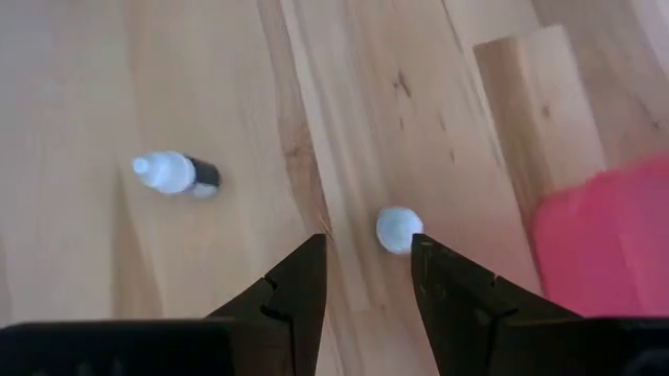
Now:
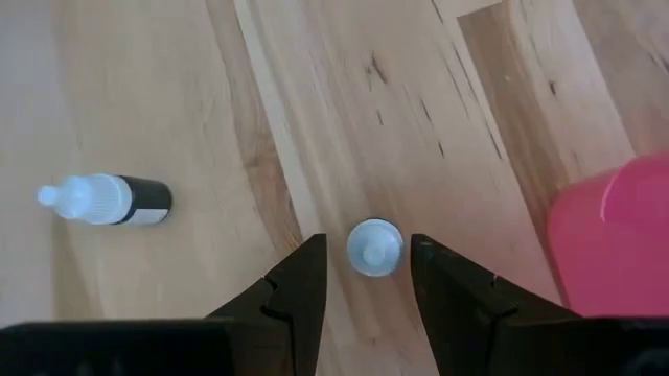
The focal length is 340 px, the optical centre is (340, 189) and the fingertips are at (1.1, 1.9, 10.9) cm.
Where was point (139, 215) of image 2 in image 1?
[196, 189]
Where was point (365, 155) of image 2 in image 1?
[387, 153]
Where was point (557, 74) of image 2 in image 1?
[551, 101]
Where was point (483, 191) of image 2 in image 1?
[483, 192]
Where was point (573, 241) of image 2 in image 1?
[553, 237]
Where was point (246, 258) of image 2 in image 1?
[279, 233]
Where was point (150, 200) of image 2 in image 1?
[205, 177]
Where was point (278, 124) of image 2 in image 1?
[316, 123]
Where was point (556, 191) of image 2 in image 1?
[543, 196]
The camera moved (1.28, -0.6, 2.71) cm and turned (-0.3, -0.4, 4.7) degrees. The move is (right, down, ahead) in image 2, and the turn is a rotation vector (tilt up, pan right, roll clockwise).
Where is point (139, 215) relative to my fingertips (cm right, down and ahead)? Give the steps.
In image 1: (196, 189)
Lens distortion: small
With the camera's turn undone = (196, 189) rotated by (0.3, 0.4, -4.7) degrees = (199, 199)
Shift in x = 199 - 139 = 60 px
Pixels from centre = 199 - 340 = -141 px
Depth = (focal length * move right - pixels from centre * move ahead) / shift = (340 * 1.28 - (-141) * 2.71) / 60 = (435.2 - (-382.11)) / 60 = 817.31 / 60 = 13.6 cm
Right of the camera = (x - centre x) * depth / focal length = (139 - 340) * 13.6 / 340 = -8.0 cm
Down from the camera = (y - centre y) * depth / focal length = (215 - 189) * 13.6 / 340 = 1.0 cm
From the fingertips = (right, down, depth) - fingertips = (-8.0, 1.0, 13.6) - (1.1, 1.9, 10.9) = (-9.1, -0.9, 2.7) cm
Between the fingers? no
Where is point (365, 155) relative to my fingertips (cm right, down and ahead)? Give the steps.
In image 1: (387, 153)
Lens distortion: small
With the camera's turn undone = (387, 153) rotated by (0.3, 0.4, -4.7) degrees = (386, 147)
Shift in x = 386 - 365 = 21 px
Pixels from centre = 386 - 340 = 46 px
Depth = (focal length * move right - pixels from centre * move ahead) / shift = (340 * 1.28 - 46 * 2.71) / 21 = (435.2 - 124.66) / 21 = 310.54 / 21 = 14.8 cm
Right of the camera = (x - centre x) * depth / focal length = (365 - 340) * 14.8 / 340 = 1.1 cm
Down from the camera = (y - centre y) * depth / focal length = (155 - 189) * 14.8 / 340 = -1.5 cm
From the fingertips = (right, down, depth) - fingertips = (1.1, -1.5, 14.8) - (1.1, 1.9, 10.9) = (0.0, -3.4, 3.9) cm
Between the fingers? no
